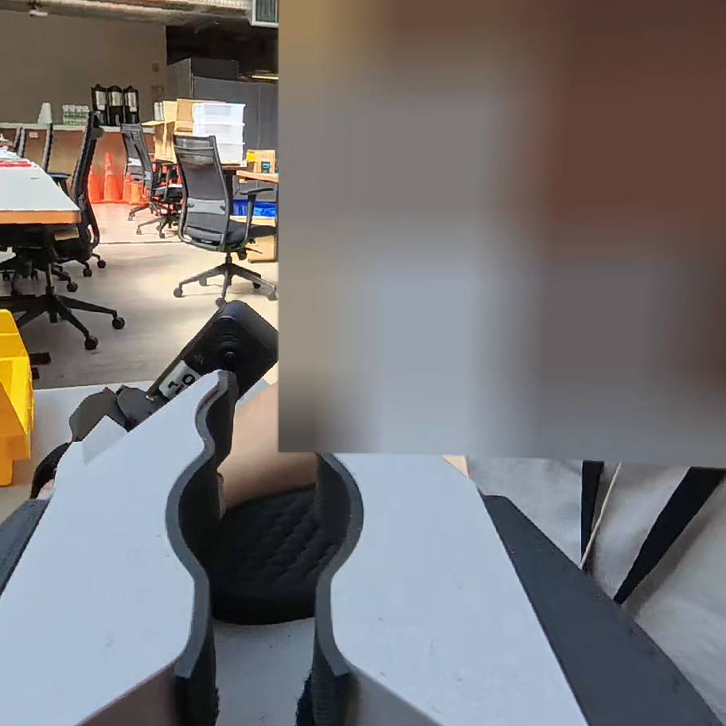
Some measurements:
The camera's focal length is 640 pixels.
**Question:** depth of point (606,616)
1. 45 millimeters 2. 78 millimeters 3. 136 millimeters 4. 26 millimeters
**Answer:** 2

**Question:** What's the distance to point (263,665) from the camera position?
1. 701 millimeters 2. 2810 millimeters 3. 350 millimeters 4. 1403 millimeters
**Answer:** 3

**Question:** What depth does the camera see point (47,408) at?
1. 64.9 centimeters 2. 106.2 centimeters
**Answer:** 1

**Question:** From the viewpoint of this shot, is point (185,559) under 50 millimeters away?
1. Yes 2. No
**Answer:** 2

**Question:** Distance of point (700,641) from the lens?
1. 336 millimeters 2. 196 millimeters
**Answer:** 1

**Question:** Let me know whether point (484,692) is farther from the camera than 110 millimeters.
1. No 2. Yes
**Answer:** 1

